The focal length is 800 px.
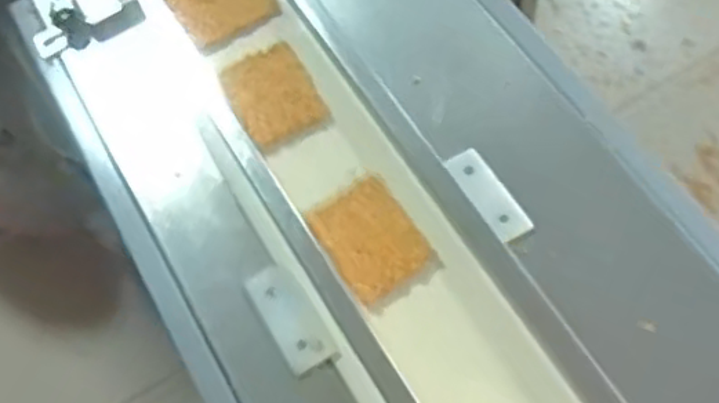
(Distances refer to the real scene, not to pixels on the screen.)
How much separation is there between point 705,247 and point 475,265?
165mm

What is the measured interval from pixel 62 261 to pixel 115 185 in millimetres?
813

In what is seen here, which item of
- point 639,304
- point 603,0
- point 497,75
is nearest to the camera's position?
point 639,304

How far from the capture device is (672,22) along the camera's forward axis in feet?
5.119

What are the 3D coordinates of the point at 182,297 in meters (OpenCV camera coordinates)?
(-0.138, 0.075, 0.628)

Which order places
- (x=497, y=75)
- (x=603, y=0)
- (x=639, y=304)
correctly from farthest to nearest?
(x=603, y=0) > (x=497, y=75) > (x=639, y=304)

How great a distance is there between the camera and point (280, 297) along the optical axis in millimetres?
612

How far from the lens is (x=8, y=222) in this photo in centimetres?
140.1

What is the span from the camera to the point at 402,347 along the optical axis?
0.586 meters

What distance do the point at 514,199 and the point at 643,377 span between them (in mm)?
160

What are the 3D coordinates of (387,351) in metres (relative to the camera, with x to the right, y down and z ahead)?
(0.020, 0.109, 0.584)

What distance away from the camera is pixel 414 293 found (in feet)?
1.974

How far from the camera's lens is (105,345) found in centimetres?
136.5

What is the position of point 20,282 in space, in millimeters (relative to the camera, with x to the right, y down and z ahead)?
(-596, 142, 1404)

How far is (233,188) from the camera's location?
0.643 metres

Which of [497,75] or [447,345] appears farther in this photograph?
[497,75]

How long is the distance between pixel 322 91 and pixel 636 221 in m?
0.278

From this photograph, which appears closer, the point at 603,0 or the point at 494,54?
the point at 494,54

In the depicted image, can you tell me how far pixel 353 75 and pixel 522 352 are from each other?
10.91 inches

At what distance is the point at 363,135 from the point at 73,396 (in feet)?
2.991

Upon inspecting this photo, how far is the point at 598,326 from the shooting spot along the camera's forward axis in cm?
57.1

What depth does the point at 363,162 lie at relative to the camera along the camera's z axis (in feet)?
2.134

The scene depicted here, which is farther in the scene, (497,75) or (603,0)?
(603,0)
